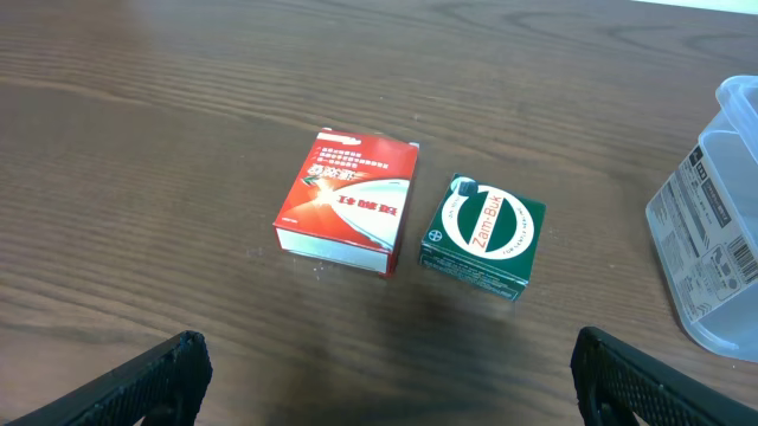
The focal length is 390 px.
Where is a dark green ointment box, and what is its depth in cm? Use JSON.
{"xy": [482, 232], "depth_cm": 22.7}
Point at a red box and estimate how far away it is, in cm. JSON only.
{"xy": [338, 223], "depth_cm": 22.3}
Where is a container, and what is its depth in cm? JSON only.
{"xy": [701, 212], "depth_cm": 20.4}
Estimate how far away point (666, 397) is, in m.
0.064
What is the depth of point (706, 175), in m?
0.202
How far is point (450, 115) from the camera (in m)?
0.333
